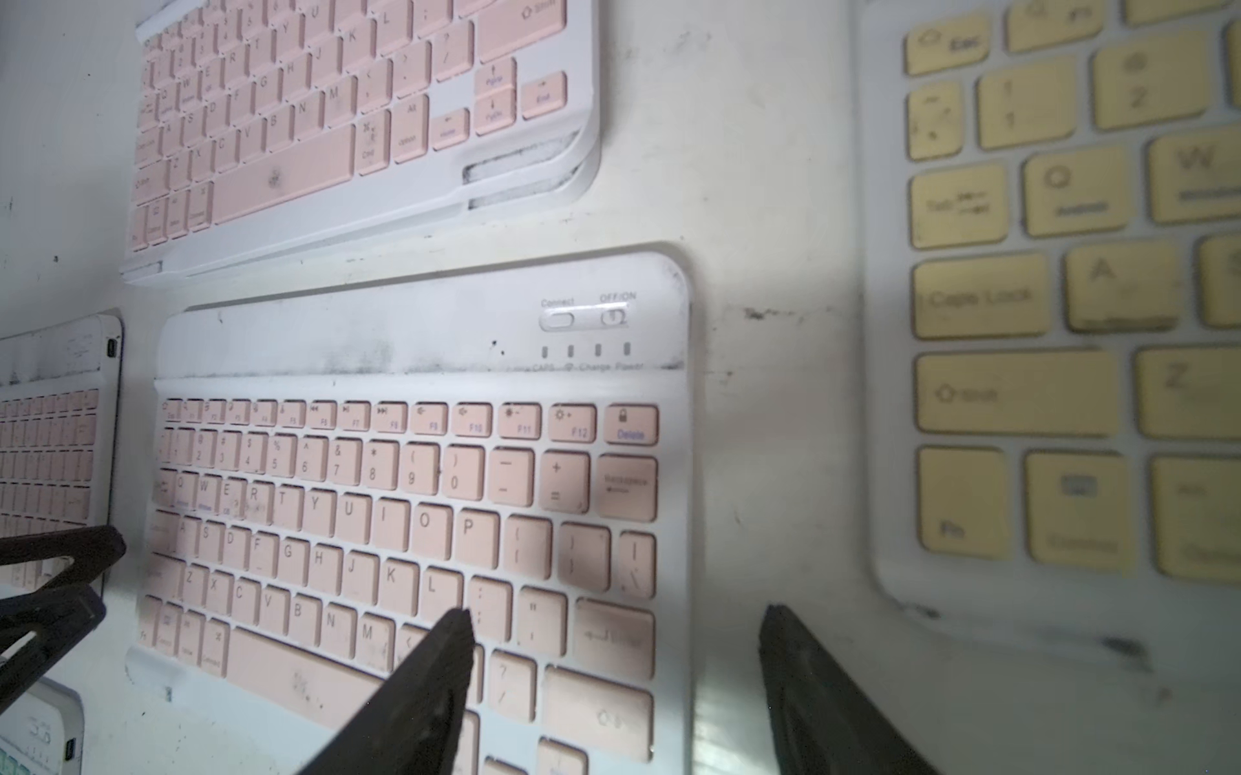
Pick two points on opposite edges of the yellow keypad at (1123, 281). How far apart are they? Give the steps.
Real span ≈ 1.5 cm
Opposite edges: (1122, 242), (1125, 330)
Span in pixels = √((1125 - 1122)² + (330 - 242)²) = 88 px
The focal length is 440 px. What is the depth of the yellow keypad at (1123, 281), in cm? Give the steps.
Distance = focal length × real span / span in pixels = 440 × 1.5 / 88 = 7.5 cm
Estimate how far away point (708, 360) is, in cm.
11.0
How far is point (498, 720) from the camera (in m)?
0.124
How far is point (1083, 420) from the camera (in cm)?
8.0
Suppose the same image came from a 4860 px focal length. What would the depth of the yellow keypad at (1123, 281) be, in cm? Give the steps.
Distance = focal length × real span / span in pixels = 4860 × 1.5 / 88 = 82.8 cm
